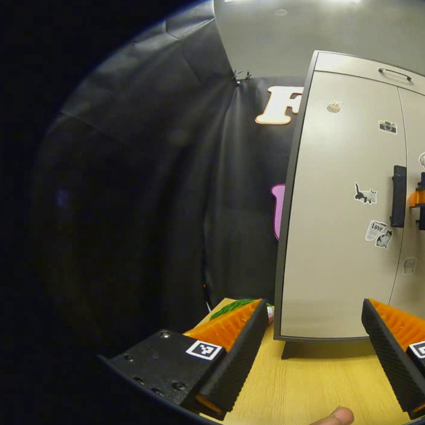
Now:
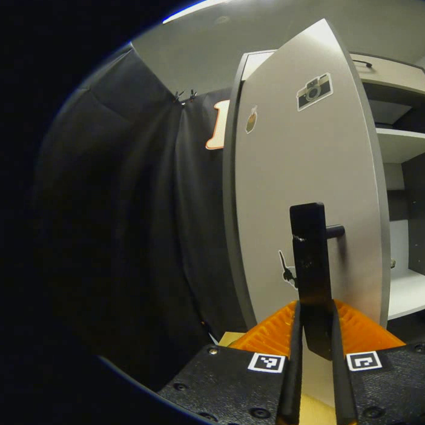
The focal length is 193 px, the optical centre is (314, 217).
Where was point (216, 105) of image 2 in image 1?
[269, 88]
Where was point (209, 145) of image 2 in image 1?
[258, 120]
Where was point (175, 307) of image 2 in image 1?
[184, 259]
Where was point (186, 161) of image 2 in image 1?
[233, 130]
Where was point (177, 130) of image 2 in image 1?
[229, 103]
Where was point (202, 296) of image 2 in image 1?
[213, 256]
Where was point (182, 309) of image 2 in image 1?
[190, 264]
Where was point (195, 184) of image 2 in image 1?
[237, 150]
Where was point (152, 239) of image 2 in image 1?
[186, 188]
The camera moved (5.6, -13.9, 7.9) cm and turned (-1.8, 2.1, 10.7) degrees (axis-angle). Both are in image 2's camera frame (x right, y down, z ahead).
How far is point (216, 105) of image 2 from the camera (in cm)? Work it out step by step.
In image 1: (269, 88)
Lens distortion: too large to triangulate
Estimated depth ≈ 66.2 cm
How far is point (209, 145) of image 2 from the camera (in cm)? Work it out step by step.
In image 1: (258, 120)
Lens distortion: too large to triangulate
Estimated depth ≈ 65.7 cm
